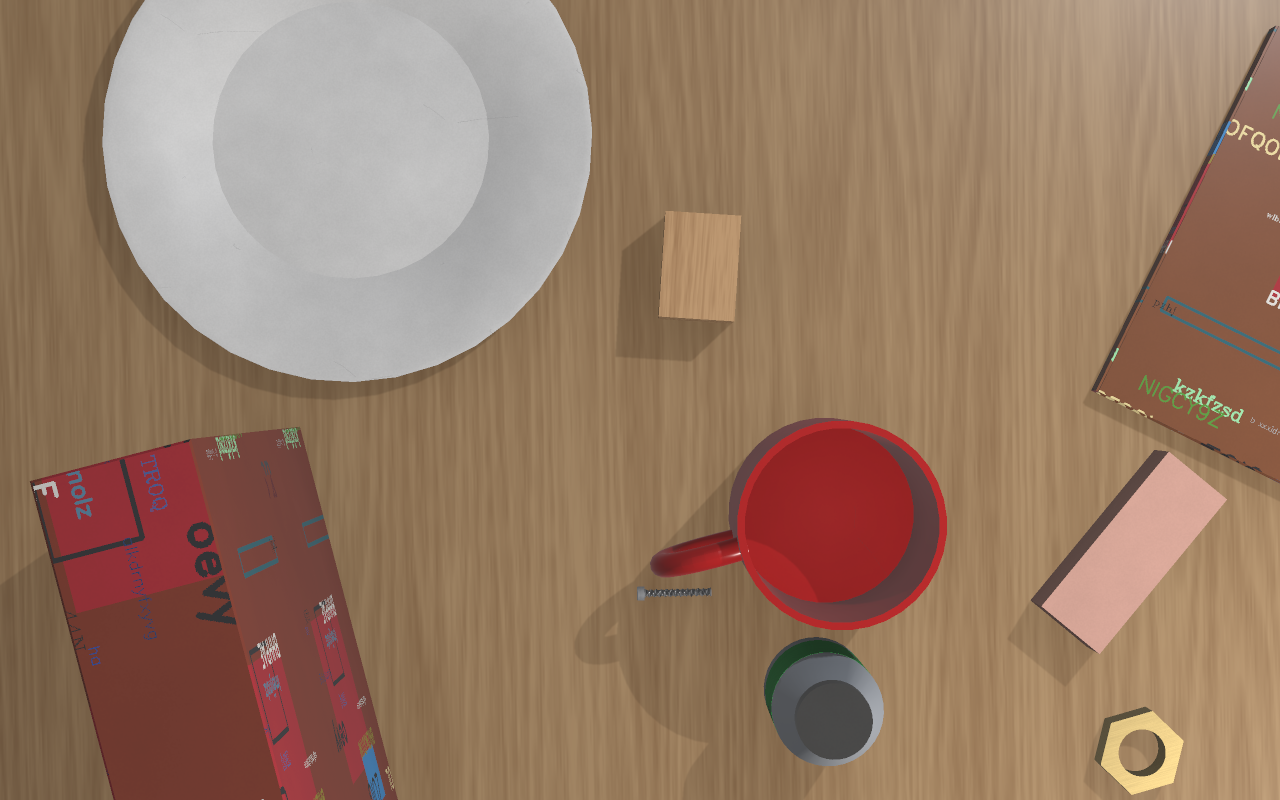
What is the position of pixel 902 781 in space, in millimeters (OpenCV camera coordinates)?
(114, 166, 1198)

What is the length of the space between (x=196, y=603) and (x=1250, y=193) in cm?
51.7

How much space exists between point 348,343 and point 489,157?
0.101 meters

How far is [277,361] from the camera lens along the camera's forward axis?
1179 mm

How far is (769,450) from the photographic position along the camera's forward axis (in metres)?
1.090

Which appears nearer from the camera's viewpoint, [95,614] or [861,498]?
[95,614]

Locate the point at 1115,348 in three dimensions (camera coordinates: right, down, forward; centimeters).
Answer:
(20.5, -2.2, 118.7)

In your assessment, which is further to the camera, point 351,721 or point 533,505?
point 533,505

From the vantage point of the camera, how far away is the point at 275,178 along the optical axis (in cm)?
119.3

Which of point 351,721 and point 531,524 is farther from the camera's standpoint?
point 531,524

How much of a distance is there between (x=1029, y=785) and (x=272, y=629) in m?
0.384

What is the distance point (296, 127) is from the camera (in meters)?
1.192

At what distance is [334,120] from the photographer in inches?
46.95

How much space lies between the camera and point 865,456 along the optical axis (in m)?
1.193

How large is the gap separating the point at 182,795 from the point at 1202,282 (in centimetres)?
51.3

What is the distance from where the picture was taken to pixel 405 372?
1.178 metres

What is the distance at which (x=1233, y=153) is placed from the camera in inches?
46.56

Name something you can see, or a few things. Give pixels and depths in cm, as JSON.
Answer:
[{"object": "plate", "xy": [347, 172], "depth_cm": 119.3}, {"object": "mug", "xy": [828, 524], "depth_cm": 119.3}]
